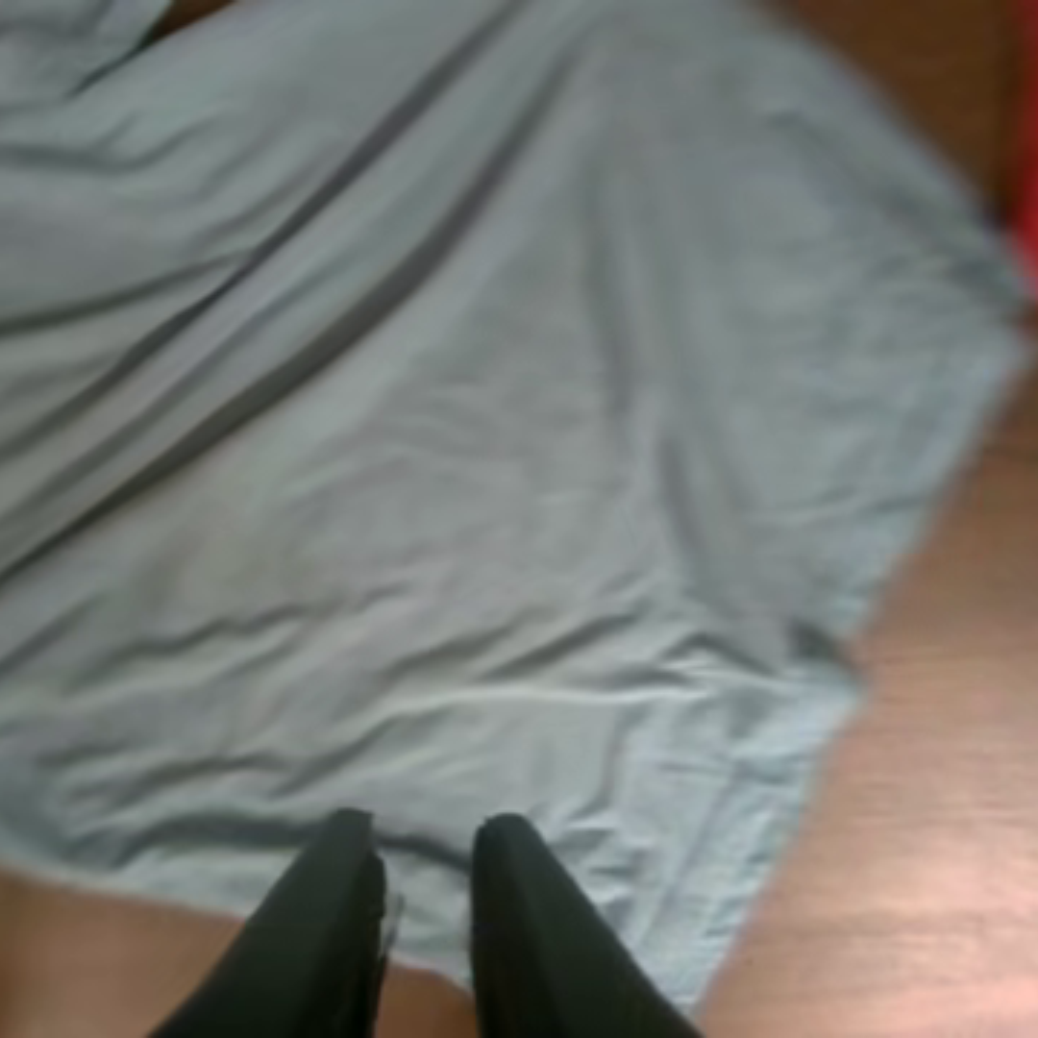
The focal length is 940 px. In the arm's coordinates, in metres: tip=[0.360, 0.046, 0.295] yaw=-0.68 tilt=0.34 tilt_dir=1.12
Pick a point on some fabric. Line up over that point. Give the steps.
Fabric: pixel (246, 428)
Spot straight below the gripper: (482, 528)
Error right in the picture: about -0.099 m
Error up in the picture: about 0.042 m
Picture right, in the arm's axes = (cos(yaw), sin(yaw)) = (cos(-0.68), sin(-0.68)) = (0.778, -0.629)
Picture up, in the arm's axes = (-sin(yaw), cos(yaw)) = (0.629, 0.778)
Move = error right * picture right + error up * picture up = -0.099 * (0.778, -0.629) + 0.042 * (0.629, 0.778) = (-0.051, 0.095) m
New position = tip + move = (0.360, 0.046) + (-0.051, 0.095) = (0.309, 0.141) m
Distance to move = sqrt((-0.051)^2 + 0.095^2) = 0.108 m
Lined up already (within 0.02 m)? 0.108 >= 0.02, so no
